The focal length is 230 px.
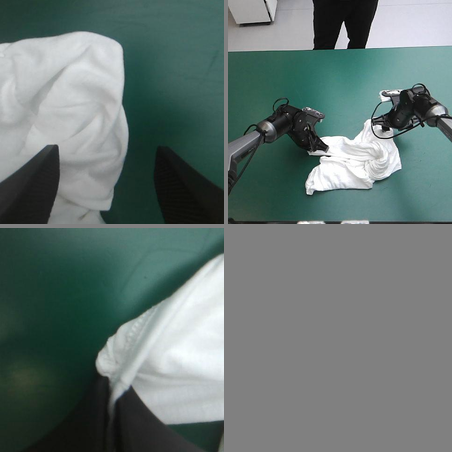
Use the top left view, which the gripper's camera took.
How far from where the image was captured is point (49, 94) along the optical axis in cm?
12.9

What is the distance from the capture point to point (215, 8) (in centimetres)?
13.0

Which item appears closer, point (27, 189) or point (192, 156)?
point (27, 189)

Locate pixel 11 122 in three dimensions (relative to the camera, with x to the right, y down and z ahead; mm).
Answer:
(-56, 6, 130)

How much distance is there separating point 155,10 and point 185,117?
0.214ft

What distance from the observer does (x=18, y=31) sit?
5.45 inches

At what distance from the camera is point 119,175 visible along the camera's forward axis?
142mm

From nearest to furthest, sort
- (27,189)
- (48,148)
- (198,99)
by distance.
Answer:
1. (27,189)
2. (48,148)
3. (198,99)

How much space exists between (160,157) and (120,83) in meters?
0.044

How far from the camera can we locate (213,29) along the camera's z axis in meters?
0.132

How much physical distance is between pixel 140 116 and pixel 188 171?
0.057 metres

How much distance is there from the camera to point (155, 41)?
5.33 inches

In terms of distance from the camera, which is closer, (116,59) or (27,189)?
(27,189)

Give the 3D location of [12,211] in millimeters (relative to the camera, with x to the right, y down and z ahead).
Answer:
(-28, 28, 66)

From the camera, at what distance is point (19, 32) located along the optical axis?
139 millimetres

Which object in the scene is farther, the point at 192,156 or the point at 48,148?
the point at 192,156

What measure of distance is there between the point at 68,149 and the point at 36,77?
4.4cm

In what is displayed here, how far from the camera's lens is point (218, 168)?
151mm

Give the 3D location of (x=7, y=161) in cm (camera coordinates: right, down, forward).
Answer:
(-6.0, 2.8, 13.4)

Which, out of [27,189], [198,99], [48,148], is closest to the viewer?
[27,189]

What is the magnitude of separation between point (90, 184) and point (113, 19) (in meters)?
0.098

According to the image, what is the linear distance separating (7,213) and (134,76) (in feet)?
0.329

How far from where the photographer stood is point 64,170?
0.135 metres
